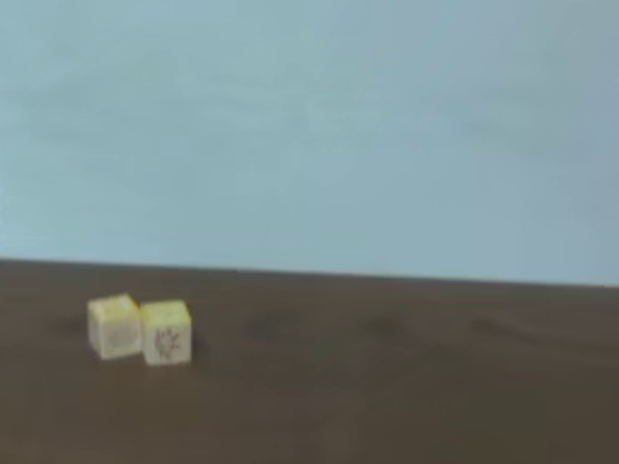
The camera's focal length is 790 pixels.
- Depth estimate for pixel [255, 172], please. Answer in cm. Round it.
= 60
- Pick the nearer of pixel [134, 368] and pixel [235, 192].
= pixel [134, 368]
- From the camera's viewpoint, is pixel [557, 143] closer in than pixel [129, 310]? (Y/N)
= N
